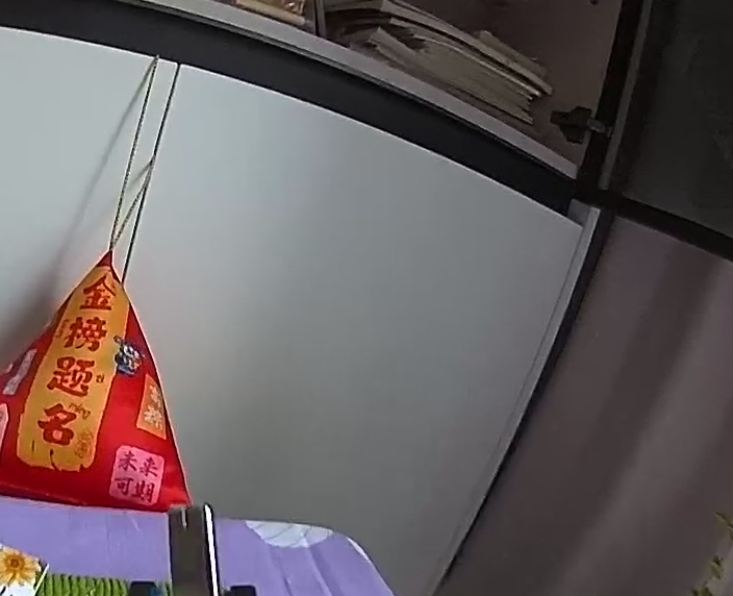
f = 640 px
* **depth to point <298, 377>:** 64.6 centimeters
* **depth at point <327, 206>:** 61.1 centimeters
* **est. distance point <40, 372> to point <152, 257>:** 15.7 centimeters
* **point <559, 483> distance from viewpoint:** 82.0 centimeters
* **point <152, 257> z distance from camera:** 54.1 centimeters
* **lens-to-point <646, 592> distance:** 65.8 centimeters
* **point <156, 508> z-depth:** 40.3 centimeters
